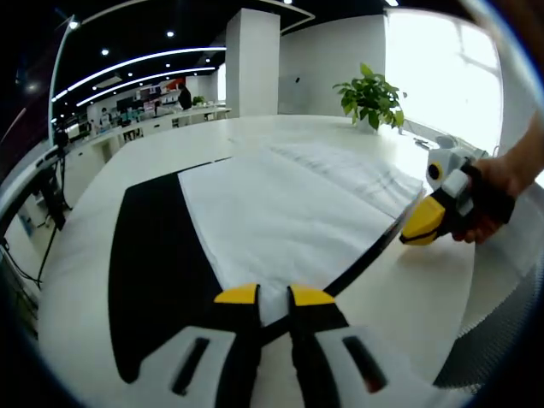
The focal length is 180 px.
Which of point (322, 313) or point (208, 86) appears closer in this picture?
point (322, 313)

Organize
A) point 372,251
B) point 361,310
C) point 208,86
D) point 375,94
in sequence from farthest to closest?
1. point 208,86
2. point 375,94
3. point 372,251
4. point 361,310

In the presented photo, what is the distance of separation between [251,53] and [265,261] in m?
3.084

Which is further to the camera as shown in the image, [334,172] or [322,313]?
[334,172]

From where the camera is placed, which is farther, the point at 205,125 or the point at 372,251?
the point at 205,125

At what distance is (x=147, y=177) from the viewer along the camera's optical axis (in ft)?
0.962

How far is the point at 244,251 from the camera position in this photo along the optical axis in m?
0.152

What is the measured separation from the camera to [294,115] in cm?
112.6

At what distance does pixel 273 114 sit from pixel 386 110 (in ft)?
8.399

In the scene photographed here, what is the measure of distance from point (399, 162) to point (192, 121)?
15.479 feet

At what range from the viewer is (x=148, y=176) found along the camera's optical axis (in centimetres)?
29.6

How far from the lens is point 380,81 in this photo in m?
0.650

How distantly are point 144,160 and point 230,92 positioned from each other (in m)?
2.795

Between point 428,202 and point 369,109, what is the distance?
0.807 m

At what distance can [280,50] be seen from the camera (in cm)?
288.7

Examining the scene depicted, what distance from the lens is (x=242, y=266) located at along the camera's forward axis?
13.9cm

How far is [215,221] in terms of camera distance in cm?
18.6

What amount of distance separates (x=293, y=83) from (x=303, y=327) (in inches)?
150.43

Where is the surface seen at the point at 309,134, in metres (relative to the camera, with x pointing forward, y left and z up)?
(0.565, -0.124, 0.233)

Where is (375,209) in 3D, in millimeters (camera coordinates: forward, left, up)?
(193, -126, -6)

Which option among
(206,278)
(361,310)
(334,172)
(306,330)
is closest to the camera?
(306,330)

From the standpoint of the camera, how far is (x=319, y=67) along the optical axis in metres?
2.417

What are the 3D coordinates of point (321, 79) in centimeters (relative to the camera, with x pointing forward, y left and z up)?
(249.7, -84.7, 217.2)
